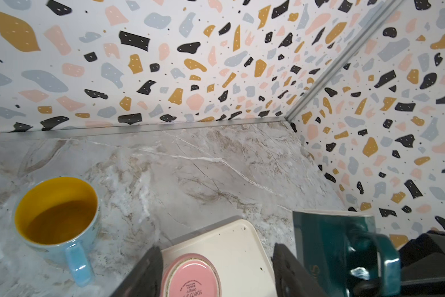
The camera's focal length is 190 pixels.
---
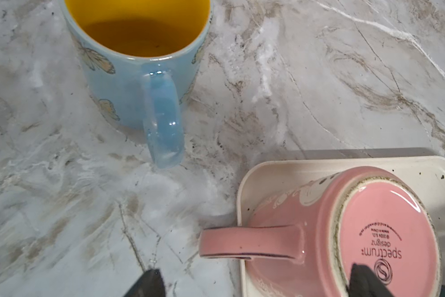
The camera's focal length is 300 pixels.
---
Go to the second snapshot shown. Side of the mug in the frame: left.
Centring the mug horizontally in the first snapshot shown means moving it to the right.
